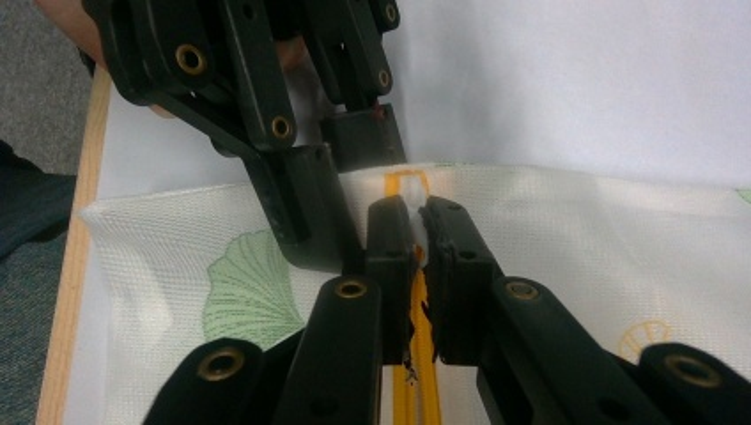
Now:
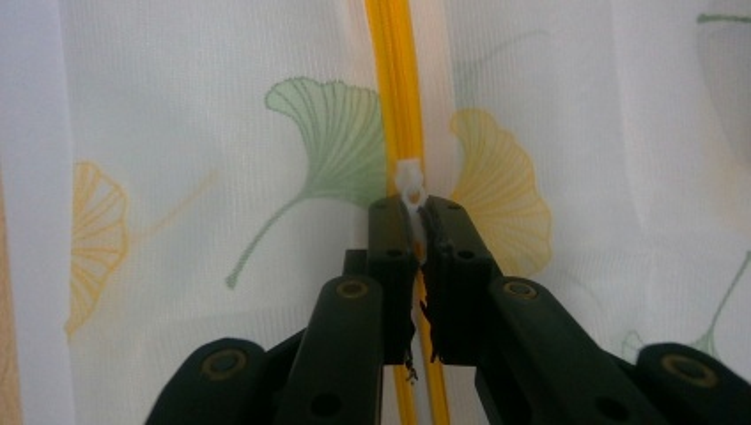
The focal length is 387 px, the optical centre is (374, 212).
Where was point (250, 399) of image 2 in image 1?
on the gripper
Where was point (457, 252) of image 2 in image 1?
on the gripper
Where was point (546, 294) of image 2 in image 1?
on the gripper
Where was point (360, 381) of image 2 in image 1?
on the gripper
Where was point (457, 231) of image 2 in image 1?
on the gripper
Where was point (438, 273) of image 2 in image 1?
on the gripper
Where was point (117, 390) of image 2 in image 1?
out of view
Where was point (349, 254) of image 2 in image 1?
on the gripper
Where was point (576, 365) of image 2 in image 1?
on the gripper
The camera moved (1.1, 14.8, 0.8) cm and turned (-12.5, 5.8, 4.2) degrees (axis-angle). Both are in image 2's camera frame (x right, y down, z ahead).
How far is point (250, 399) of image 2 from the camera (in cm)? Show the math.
In image 1: it moves with the camera, so can't triangulate
Estimated depth: about 5.2 cm
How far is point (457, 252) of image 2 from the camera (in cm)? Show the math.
In image 1: it moves with the camera, so can't triangulate
Estimated depth: about 7.5 cm
